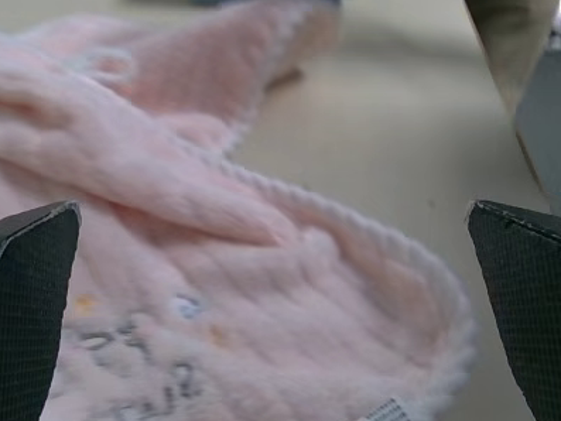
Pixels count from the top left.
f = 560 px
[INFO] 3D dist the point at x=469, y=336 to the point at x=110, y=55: 21.4 cm
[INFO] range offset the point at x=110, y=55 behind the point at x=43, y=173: 7.4 cm
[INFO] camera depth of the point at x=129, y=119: 23.1 cm
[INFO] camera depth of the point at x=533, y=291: 8.5 cm
